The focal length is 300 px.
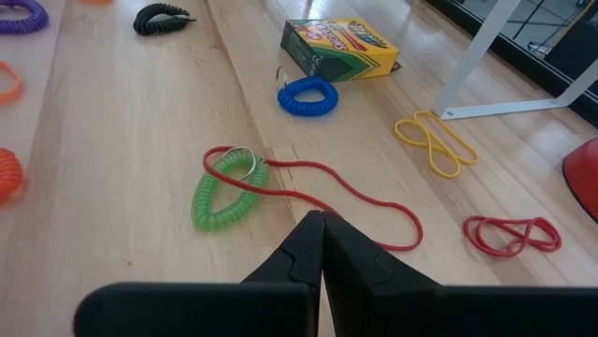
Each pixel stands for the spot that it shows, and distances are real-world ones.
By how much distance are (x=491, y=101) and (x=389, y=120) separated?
151 mm

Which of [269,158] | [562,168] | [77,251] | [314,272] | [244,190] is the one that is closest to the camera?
[314,272]

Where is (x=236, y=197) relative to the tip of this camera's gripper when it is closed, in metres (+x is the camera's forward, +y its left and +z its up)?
(0.076, 0.048, 0.003)

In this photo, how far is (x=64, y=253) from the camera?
144mm

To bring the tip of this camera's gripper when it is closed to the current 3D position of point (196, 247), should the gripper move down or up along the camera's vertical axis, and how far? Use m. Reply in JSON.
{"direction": "down", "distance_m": 0.021}

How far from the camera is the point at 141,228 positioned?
16.0 cm

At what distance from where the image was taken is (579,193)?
9.80 inches

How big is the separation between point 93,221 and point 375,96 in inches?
9.65

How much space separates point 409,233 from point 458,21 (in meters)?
0.443

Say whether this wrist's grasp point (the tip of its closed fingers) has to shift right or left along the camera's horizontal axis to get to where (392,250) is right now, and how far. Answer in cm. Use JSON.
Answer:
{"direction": "right", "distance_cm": 4.7}

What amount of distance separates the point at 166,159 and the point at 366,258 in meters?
0.160

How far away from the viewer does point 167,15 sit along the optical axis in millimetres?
308

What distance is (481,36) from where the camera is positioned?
234 mm

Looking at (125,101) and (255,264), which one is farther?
(125,101)

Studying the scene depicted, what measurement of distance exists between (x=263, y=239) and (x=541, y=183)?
24.4 centimetres

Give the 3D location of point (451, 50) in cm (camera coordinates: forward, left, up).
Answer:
(41.0, -21.0, 16.6)

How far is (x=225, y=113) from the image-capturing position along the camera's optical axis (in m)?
0.232

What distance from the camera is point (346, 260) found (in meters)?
0.071

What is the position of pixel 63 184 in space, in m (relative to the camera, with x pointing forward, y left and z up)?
(0.167, 0.131, -0.007)

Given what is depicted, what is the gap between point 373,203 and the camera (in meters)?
0.203

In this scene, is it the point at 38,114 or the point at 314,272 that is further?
the point at 38,114

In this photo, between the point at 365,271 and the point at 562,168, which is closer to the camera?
the point at 365,271

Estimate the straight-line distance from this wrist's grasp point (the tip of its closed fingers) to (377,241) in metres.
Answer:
0.088

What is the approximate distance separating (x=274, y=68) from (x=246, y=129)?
0.092 metres

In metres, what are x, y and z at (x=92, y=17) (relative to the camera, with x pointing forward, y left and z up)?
(0.283, 0.193, 0.146)

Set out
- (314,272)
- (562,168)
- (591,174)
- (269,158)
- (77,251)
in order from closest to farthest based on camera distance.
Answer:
(314,272) → (77,251) → (269,158) → (591,174) → (562,168)

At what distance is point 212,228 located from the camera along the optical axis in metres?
0.168
